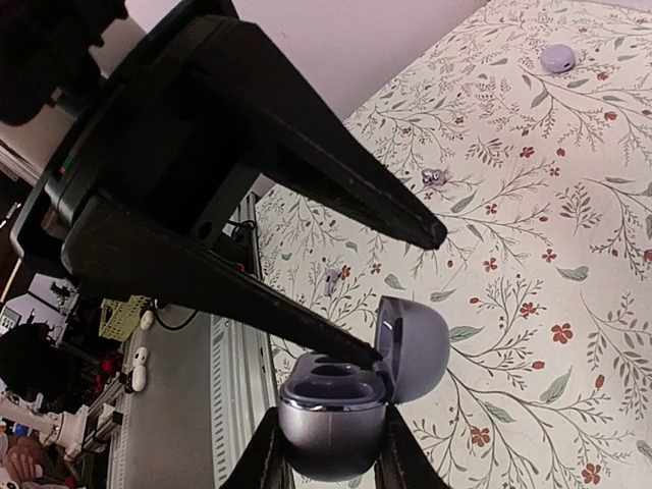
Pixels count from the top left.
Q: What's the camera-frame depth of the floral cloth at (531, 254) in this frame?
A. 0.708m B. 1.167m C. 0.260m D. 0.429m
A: C
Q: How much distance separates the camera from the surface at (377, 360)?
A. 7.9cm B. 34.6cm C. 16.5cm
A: A
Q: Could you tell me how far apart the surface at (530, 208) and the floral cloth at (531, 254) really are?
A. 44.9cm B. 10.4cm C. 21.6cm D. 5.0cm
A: D
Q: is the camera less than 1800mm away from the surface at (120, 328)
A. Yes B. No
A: A
